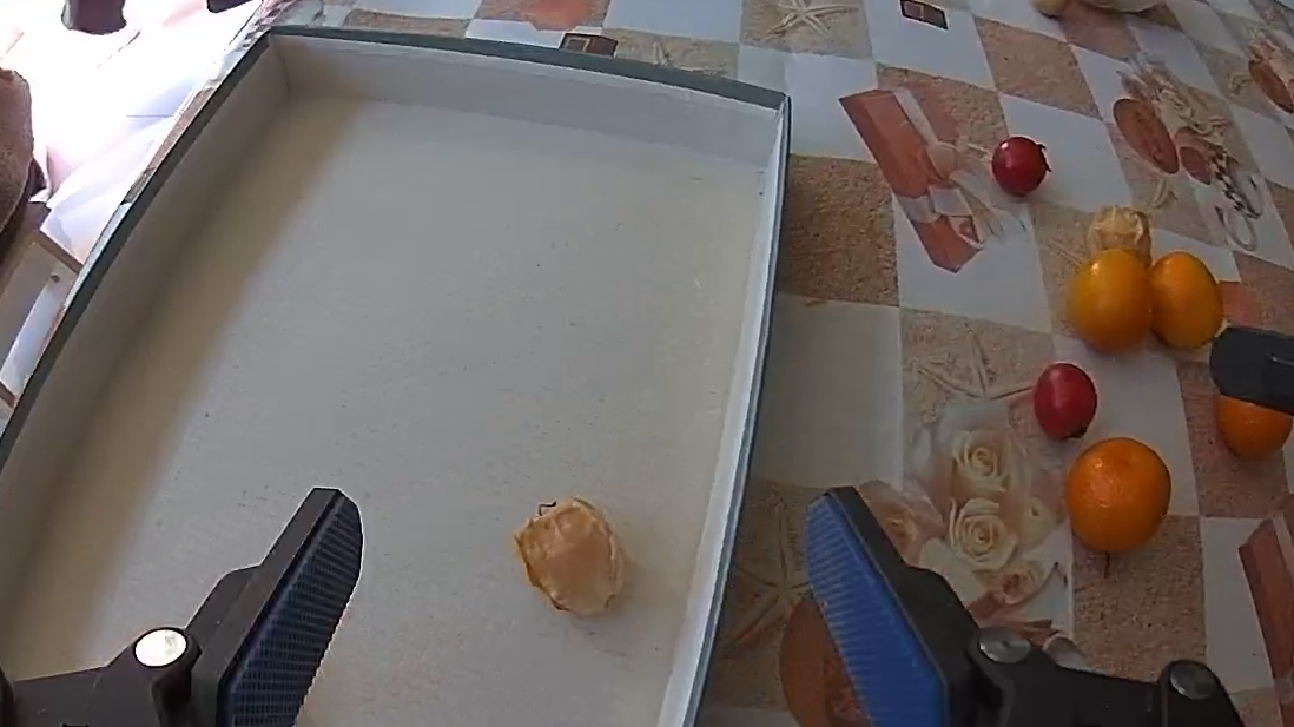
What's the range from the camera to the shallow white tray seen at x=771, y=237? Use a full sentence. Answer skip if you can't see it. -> The camera depth at the shallow white tray seen at x=771, y=237 is 204 mm.
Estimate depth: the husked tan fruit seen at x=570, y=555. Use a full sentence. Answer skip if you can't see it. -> From where the picture was taken, the husked tan fruit seen at x=570, y=555 is about 162 mm away.
